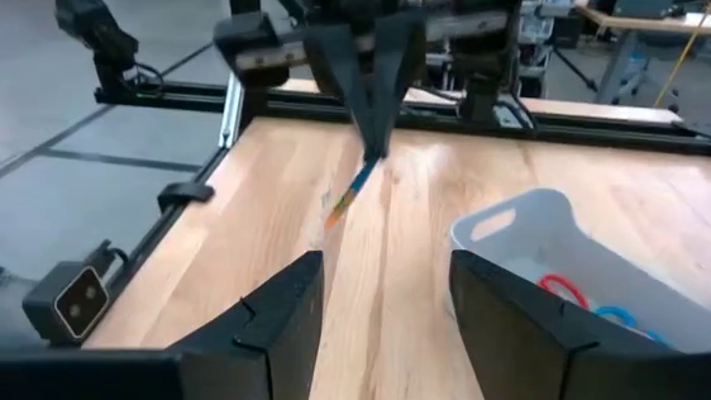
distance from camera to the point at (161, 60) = 129.8 inches.
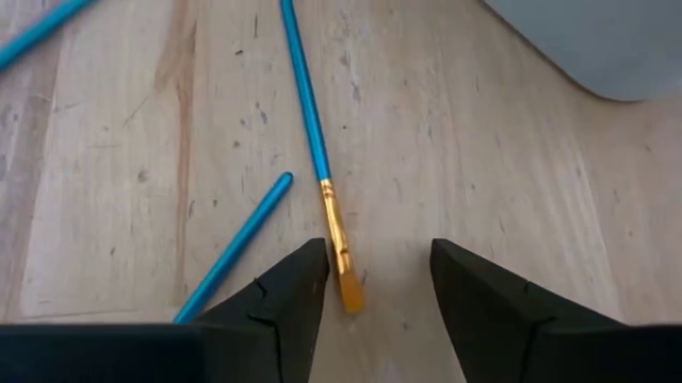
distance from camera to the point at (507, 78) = 4.5 inches.
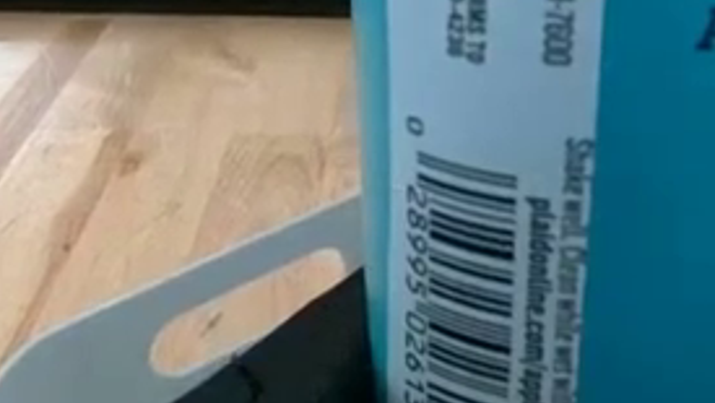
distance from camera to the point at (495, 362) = 2.7 inches.
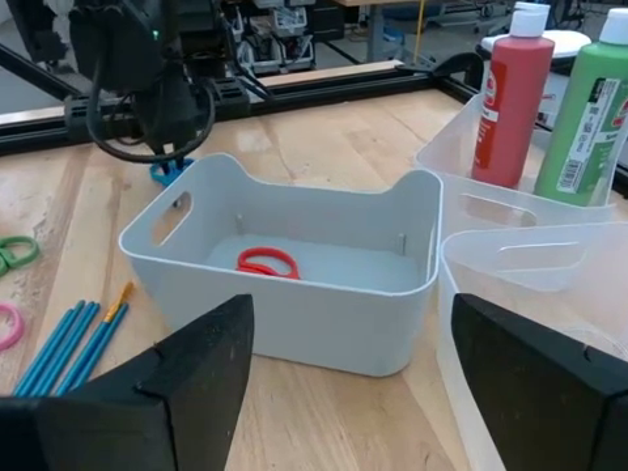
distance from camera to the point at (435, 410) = 9.7 inches.
